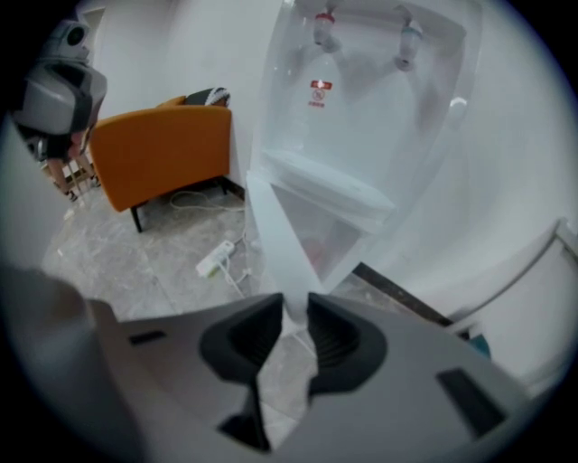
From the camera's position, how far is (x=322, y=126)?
0.601 feet

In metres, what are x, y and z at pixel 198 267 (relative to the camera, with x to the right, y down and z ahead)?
(-0.351, 0.154, 0.445)

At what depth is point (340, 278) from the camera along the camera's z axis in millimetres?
343

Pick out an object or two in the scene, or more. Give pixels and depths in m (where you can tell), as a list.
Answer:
- water dispenser (361, 136)
- cabinet door (275, 240): 0.142 m

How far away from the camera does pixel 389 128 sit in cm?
13.8

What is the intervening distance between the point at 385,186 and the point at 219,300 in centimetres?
55.3

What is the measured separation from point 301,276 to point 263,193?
141mm

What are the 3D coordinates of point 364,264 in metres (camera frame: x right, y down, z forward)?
(0.325, 0.168, 0.547)

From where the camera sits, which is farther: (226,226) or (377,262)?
(226,226)

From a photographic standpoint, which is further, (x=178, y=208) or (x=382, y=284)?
(x=178, y=208)

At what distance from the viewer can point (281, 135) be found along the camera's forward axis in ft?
0.720

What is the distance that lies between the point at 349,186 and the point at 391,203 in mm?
68

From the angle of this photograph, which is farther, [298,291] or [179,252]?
[179,252]

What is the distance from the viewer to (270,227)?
0.498ft

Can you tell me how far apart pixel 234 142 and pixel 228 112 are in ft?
0.550

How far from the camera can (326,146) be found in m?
0.198

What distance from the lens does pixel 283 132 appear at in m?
0.216

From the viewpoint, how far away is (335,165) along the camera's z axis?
0.206m
